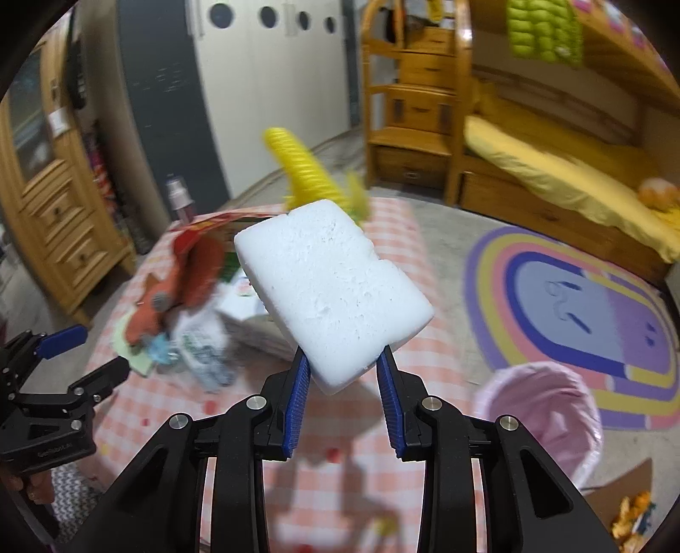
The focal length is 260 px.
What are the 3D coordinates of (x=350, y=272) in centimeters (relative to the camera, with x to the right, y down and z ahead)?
(0.4, -0.8, 13.2)

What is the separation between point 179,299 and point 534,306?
0.988 meters

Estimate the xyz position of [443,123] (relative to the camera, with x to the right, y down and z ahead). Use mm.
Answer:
(566, -935, 1184)

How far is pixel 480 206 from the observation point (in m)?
1.112

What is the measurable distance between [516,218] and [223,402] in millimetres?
1344

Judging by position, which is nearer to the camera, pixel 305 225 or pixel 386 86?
pixel 305 225

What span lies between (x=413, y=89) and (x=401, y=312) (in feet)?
5.097

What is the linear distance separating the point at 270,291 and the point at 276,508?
0.161 metres

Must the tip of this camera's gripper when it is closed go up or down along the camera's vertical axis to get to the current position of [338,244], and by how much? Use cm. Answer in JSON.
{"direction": "up", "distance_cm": 6.1}

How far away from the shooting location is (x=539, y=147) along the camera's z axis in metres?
0.983

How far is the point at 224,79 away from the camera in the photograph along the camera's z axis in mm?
881

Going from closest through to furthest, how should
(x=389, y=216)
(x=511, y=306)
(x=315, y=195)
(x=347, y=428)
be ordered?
(x=347, y=428) → (x=315, y=195) → (x=389, y=216) → (x=511, y=306)

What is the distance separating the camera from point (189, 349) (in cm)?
21.7

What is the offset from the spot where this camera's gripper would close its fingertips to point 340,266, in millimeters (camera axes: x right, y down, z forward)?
(-2, -48, 3)

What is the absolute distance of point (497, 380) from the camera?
337mm

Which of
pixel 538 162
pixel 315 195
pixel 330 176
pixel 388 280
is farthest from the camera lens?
pixel 330 176

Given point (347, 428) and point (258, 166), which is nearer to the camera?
point (347, 428)

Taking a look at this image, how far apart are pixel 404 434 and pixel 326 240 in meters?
0.104

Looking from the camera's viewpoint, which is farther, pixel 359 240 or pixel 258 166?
pixel 258 166

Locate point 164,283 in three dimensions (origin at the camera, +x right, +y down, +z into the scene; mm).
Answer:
(-174, -5, 213)

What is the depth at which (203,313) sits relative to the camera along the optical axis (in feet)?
0.810

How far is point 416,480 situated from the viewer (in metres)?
0.149

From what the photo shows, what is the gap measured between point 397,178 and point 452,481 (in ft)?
4.922

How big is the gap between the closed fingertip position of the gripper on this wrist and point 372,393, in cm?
9.1

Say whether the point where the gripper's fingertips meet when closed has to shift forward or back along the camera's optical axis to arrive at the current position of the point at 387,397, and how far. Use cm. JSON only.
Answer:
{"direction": "back", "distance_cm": 3.9}

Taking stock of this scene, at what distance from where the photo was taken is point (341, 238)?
0.143m

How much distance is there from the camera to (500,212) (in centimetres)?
107.2
